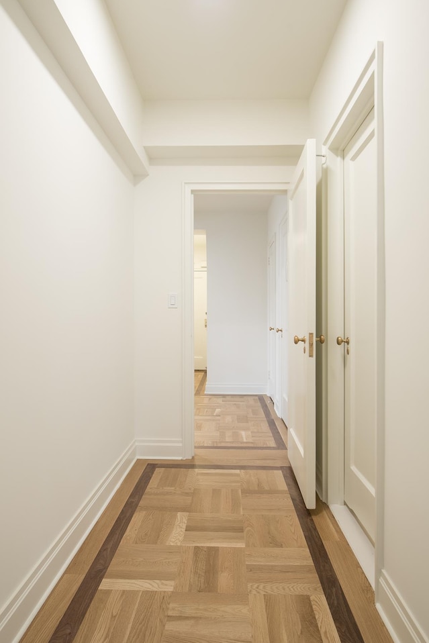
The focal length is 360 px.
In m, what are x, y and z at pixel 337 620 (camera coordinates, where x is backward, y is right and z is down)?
(-1.19, 0.41, 1.00)

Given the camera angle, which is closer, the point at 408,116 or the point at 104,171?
the point at 408,116

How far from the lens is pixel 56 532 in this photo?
140cm

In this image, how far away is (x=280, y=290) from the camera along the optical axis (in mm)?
3778

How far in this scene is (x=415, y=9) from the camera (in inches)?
40.5

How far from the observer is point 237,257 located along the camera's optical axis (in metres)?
4.83

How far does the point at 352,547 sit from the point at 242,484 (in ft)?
2.51

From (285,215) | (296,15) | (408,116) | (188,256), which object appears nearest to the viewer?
(408,116)

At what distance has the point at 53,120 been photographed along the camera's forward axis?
1.38 m

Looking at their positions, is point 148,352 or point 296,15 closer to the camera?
point 296,15

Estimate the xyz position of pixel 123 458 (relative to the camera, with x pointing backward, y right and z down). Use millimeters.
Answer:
(-2314, -584, 881)

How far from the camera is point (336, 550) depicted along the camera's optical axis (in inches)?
61.5

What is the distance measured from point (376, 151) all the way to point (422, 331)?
2.27ft

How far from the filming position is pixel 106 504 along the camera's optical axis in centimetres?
195

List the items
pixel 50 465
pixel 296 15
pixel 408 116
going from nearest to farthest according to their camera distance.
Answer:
pixel 408 116 < pixel 50 465 < pixel 296 15

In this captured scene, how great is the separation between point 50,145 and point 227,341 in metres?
3.70

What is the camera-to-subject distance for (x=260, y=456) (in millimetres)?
2655

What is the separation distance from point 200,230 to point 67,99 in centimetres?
340

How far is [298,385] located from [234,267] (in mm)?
2873

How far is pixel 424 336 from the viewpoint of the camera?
995 millimetres

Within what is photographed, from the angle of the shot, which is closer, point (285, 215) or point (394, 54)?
point (394, 54)

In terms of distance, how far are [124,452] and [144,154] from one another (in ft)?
6.61

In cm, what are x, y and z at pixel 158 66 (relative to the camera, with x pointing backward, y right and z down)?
(-211, -33, -151)
